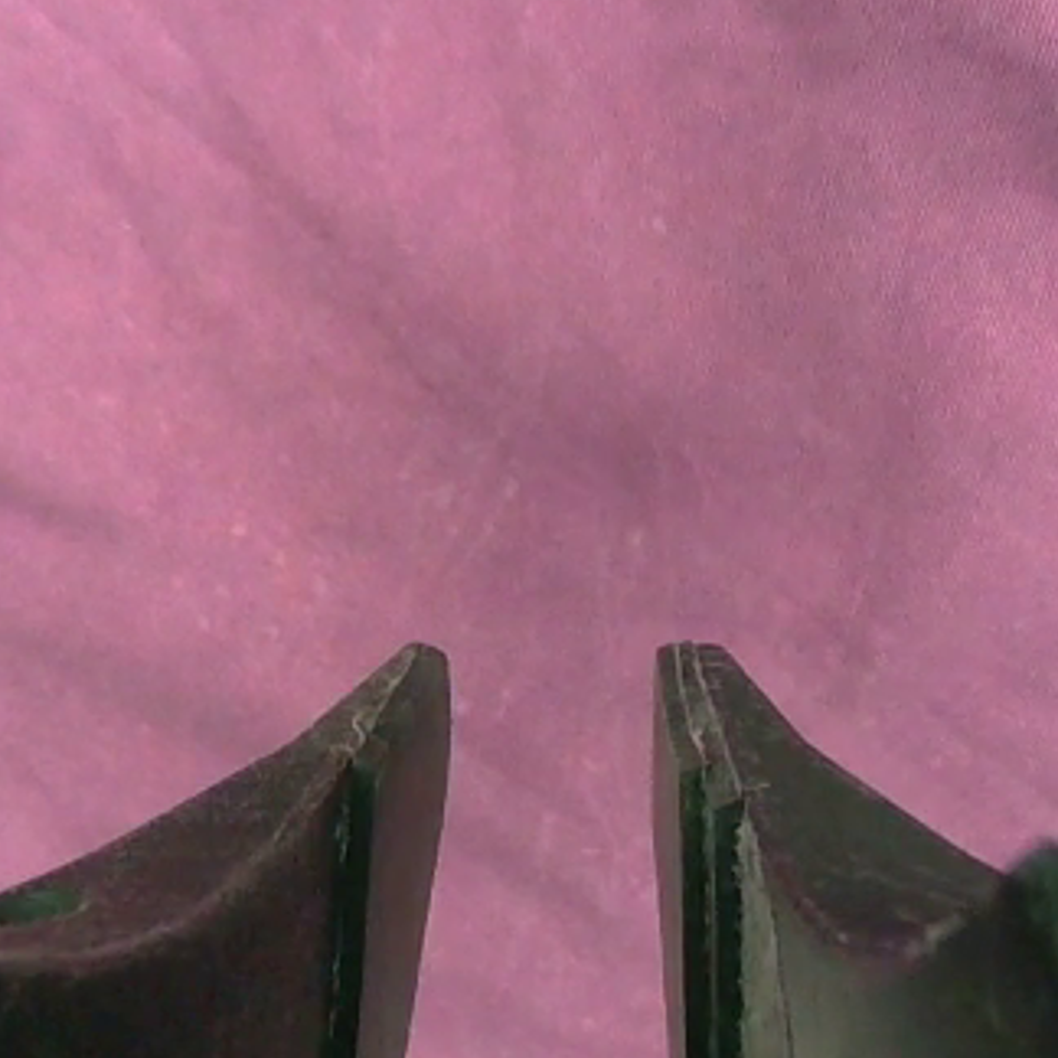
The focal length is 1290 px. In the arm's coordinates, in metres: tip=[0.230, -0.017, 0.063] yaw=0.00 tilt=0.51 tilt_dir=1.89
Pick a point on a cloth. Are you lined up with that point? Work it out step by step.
Cloth: pixel (550, 155)
Going straight down, the gripper lands at: (610, 506)
Gap right in the image ≈ -0.009 m
Gap up in the image ≈ 0.052 m
Image right, in the arm's axes = (cos(yaw), sin(yaw)) = (cos(0.00), sin(0.00)) = (1.000, 0.000)
Image up, in the arm's axes = (-sin(yaw), cos(yaw)) = (0.000, 1.000)
Move = gap right × image right + gap up × image up = -0.009 × (1.000, 0.000) + 0.052 × (0.000, 1.000) = (-0.009, 0.052) m
Target = tip + move = (0.230, -0.017) + (-0.009, 0.052) = (0.221, 0.035) m
Distance to move = √((-0.009)² + 0.052²) = 0.053 m
Lined up (within 0.02 m)? 0.053 ≥ 0.02, so no
